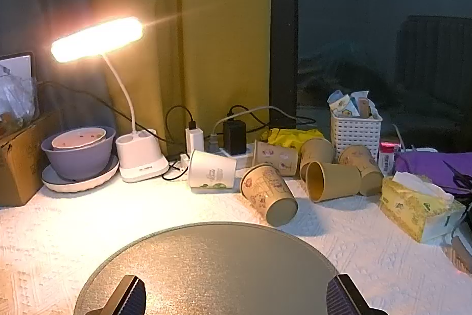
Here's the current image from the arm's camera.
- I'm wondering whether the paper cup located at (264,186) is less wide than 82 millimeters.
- yes
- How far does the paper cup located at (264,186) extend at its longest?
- around 101 millimeters
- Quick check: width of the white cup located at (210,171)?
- around 82 millimeters
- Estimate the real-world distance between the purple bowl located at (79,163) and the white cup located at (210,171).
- around 261 millimeters
